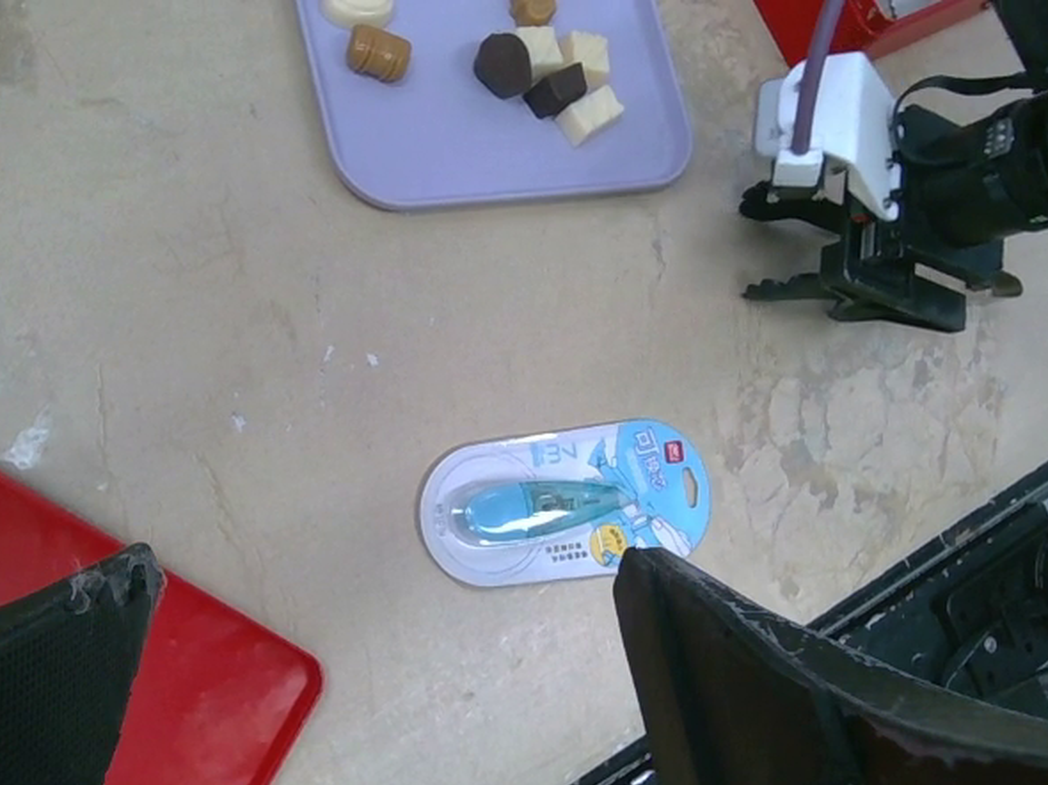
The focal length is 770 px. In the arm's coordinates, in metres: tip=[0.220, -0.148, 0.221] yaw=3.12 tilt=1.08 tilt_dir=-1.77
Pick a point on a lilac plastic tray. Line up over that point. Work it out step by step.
Lilac plastic tray: at (439, 146)
Where the gripper would land: (275, 585)
Gap right in the image ≈ 0.072 m
Gap up in the image ≈ 0.228 m
Image right, in the arm's axes = (cos(yaw), sin(yaw)) = (cos(3.12), sin(3.12)) = (-1.000, 0.022)
Image up, in the arm's axes = (-sin(yaw), cos(yaw)) = (-0.022, -1.000)
Move = gap right × image right + gap up × image up = 0.072 × (-1.000, 0.022) + 0.228 × (-0.022, -1.000) = (-0.077, -0.226) m
New position = tip + move = (0.220, -0.148) + (-0.077, -0.226) = (0.143, -0.374) m
Length of the move = √((-0.077)² + (-0.226)²) = 0.239 m
Already lined up (within 0.02 m)? 0.239 ≥ 0.02, so no
